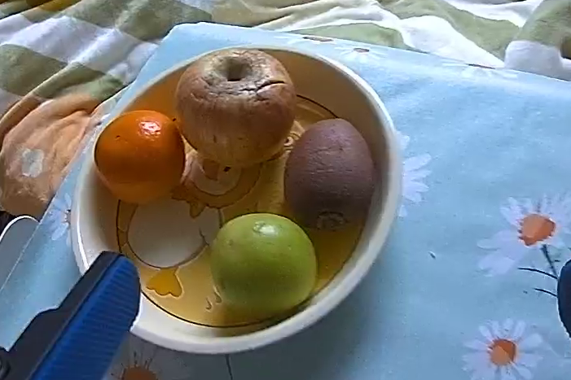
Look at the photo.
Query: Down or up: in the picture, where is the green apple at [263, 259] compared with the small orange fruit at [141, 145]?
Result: down
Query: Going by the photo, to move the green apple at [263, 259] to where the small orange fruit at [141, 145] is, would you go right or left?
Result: left
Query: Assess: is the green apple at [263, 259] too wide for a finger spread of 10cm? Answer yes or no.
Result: no
